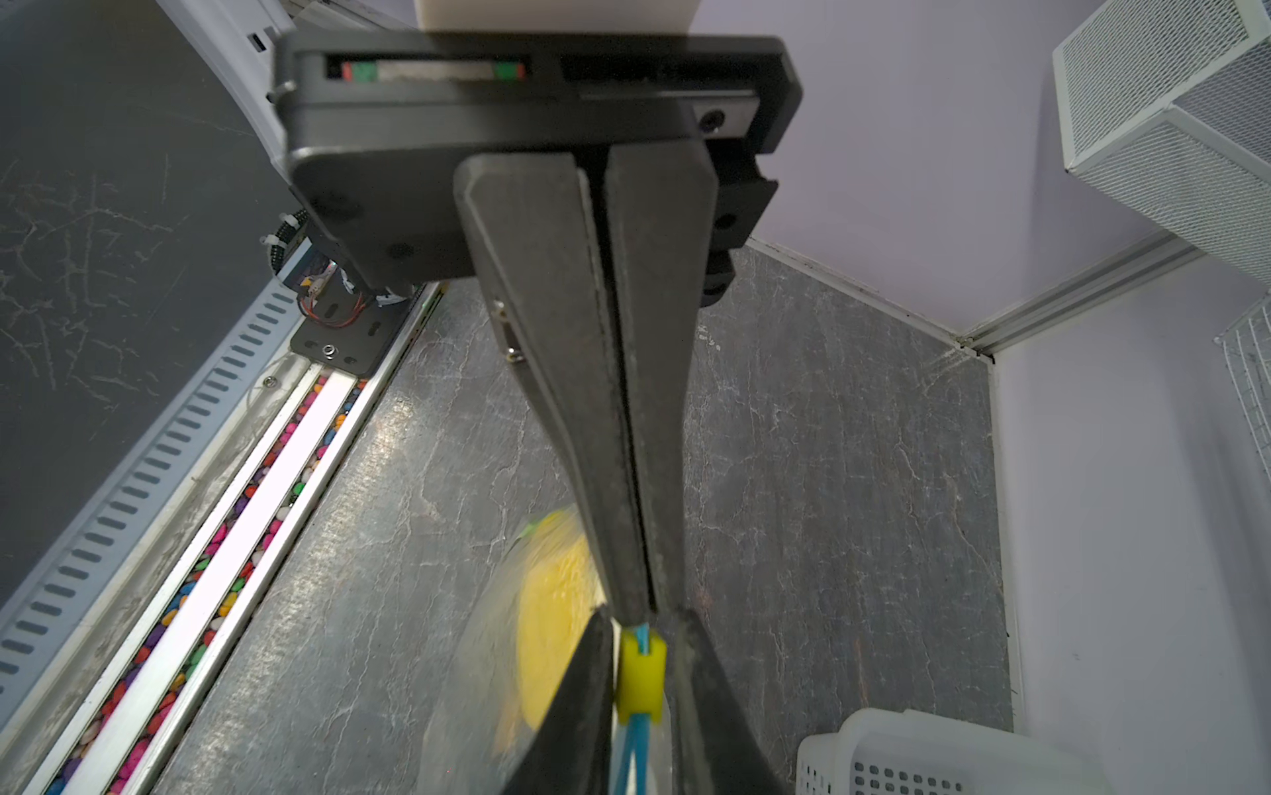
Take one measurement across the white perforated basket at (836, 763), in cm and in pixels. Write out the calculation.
Actual span: about 20.0 cm
Edge pixels: (798, 751), (1059, 751)
Span in the image = 1059 - 798 = 261 px
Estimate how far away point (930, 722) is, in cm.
33.4
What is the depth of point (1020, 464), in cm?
58.9
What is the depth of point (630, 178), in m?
0.083
